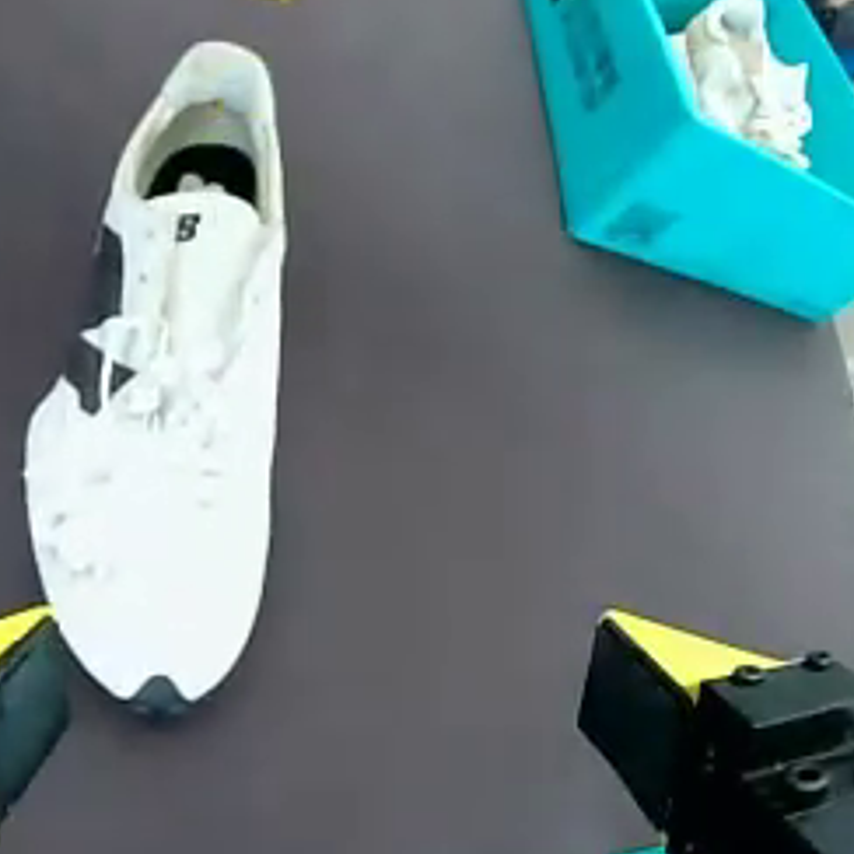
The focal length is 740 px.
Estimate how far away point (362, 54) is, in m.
0.525
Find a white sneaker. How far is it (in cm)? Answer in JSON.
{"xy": [152, 439], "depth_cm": 27.8}
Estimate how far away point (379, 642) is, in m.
0.342
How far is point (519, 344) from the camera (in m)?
0.449
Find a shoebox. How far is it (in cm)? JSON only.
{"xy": [673, 194], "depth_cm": 45.0}
